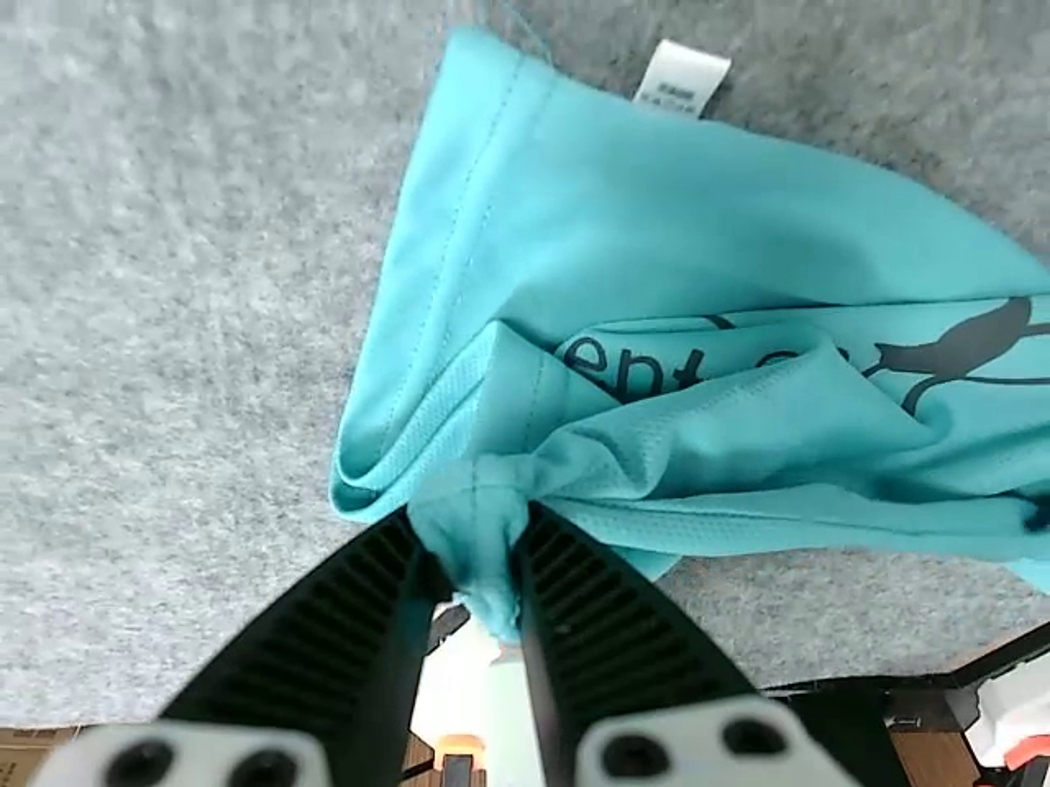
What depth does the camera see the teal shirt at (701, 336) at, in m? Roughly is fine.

0.17 m

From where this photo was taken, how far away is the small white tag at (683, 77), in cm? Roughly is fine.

13 cm

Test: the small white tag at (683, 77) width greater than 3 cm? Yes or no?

No

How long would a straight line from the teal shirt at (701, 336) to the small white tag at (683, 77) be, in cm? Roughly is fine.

6 cm

